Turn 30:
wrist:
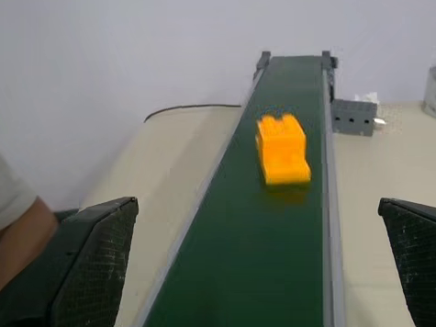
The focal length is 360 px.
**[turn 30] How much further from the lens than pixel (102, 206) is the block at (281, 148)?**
15 cm

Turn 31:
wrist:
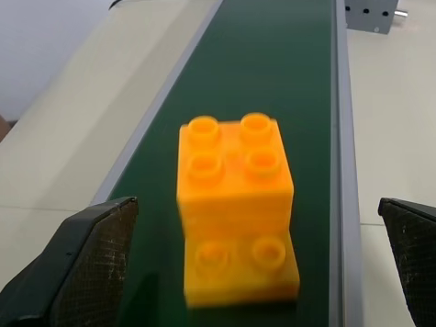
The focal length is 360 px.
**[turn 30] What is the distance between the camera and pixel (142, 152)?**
50 cm

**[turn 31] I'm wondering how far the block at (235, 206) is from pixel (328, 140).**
6 cm

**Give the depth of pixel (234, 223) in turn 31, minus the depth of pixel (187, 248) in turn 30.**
-10 cm

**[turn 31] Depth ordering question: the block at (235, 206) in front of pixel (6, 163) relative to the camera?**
yes

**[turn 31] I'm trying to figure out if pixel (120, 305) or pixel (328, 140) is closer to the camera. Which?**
pixel (120, 305)

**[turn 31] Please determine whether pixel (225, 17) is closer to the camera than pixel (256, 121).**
no

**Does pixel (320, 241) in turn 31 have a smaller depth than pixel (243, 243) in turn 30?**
yes

